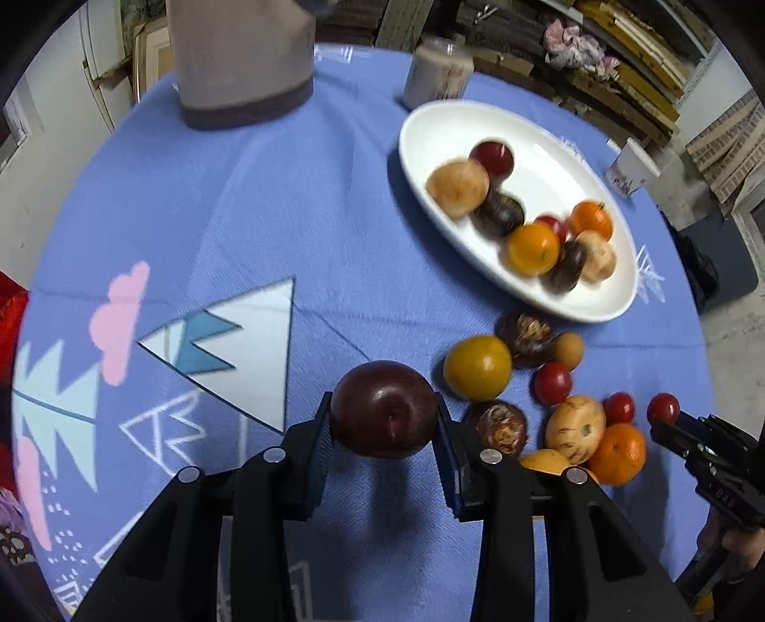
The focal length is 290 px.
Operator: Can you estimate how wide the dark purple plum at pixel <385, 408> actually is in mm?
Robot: 38mm
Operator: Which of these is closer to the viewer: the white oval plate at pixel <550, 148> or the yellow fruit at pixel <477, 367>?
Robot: the yellow fruit
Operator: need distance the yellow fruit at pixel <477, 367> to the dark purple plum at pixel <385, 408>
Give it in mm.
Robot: 65mm
